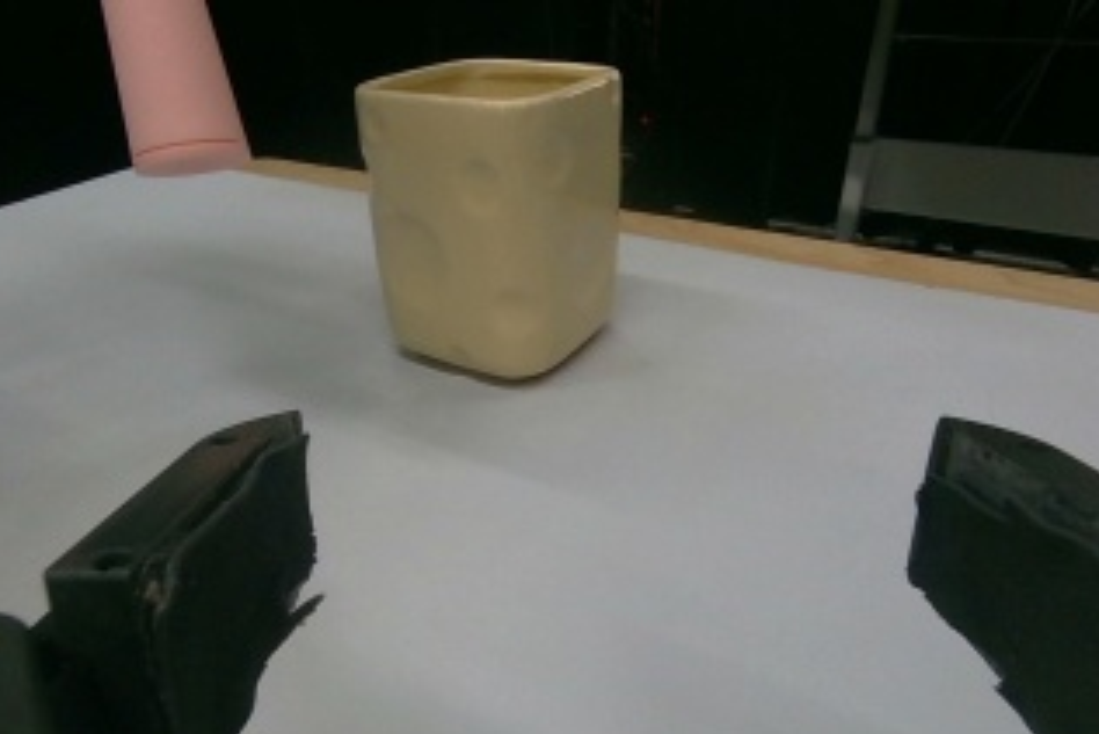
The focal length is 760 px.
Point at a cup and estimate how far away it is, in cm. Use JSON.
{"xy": [488, 130], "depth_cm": 25.0}
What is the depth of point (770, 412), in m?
0.29
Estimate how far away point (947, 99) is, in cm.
158.2
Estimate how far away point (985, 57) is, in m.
1.53
